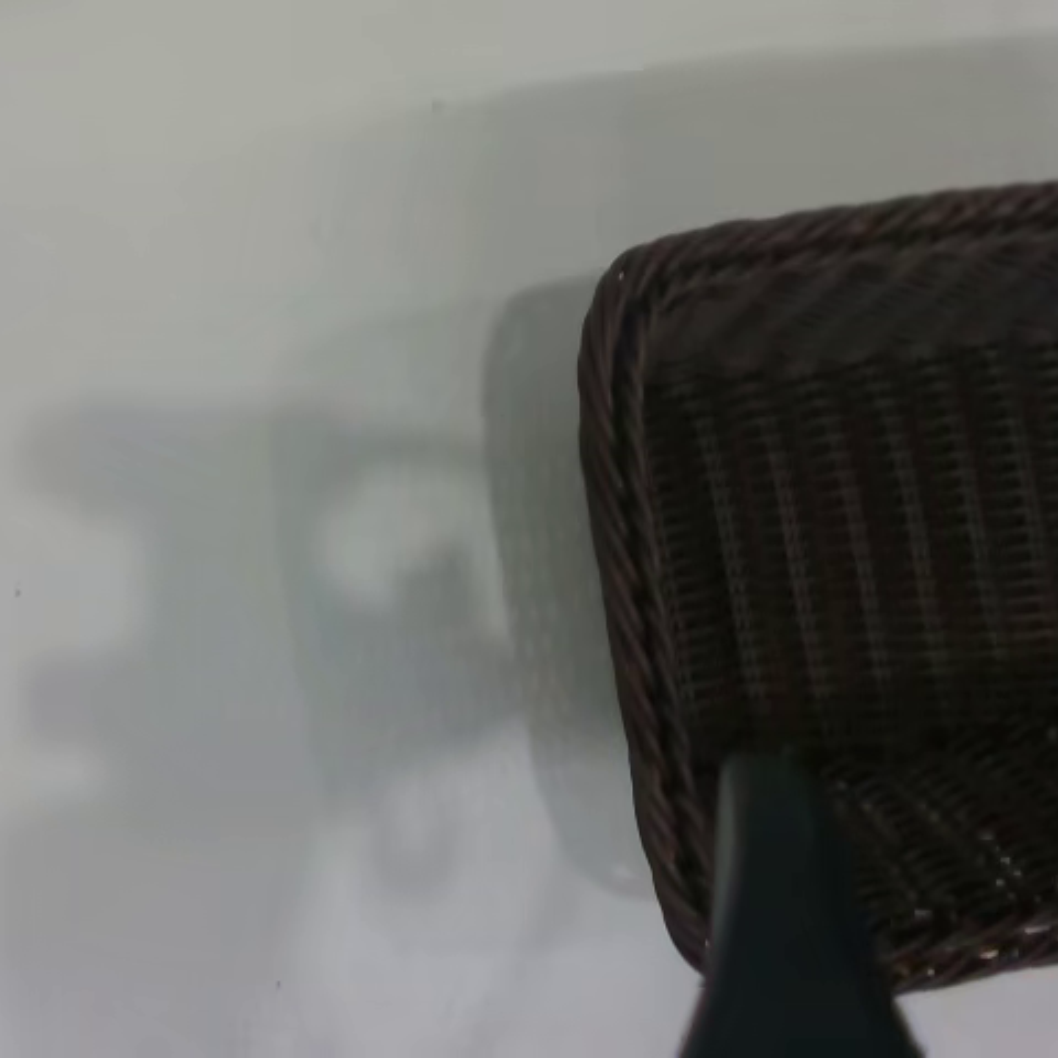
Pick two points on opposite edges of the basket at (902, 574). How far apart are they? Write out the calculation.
Actual size ≈ 19.9 cm
Edges: (881, 204), (970, 979)
Size in pixels = √((970 - 881)² + (979 - 204)²) = 780 px
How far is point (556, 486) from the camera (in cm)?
44.0
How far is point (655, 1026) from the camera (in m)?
0.439
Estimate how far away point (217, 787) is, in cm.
41.7
